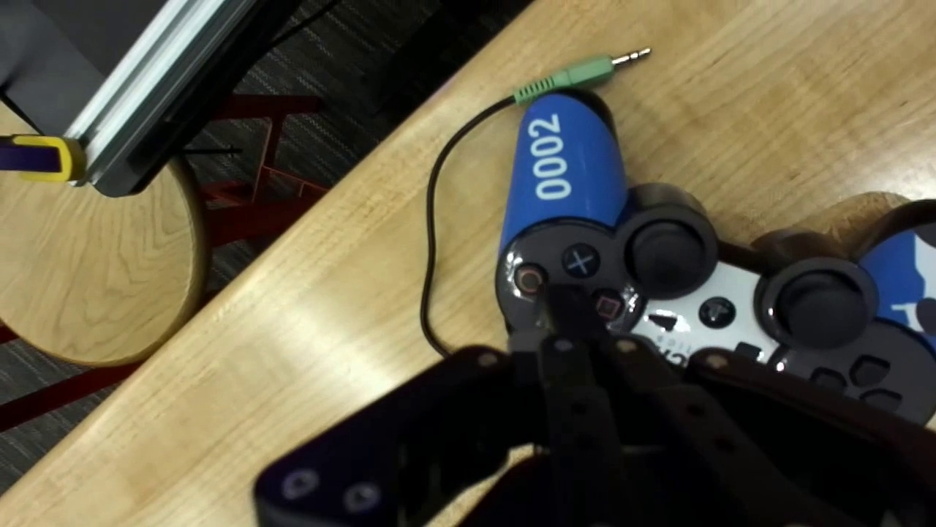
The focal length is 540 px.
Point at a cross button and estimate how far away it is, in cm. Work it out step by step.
Position in the image: (581, 260)
Endpoints: (562, 264), (598, 257)
Size in the image = sqrt((598 - 562)^2 + (264 - 257)^2) = 37 px
Real size ≈ 1.1 cm
Distance = focal length * real size / size in the image = 540 * 1.1 / 37 = 16.1 cm
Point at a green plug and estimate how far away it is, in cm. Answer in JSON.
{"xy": [563, 80], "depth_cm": 19.2}
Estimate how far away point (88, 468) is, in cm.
28.0
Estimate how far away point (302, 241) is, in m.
0.234
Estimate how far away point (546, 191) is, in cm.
16.4
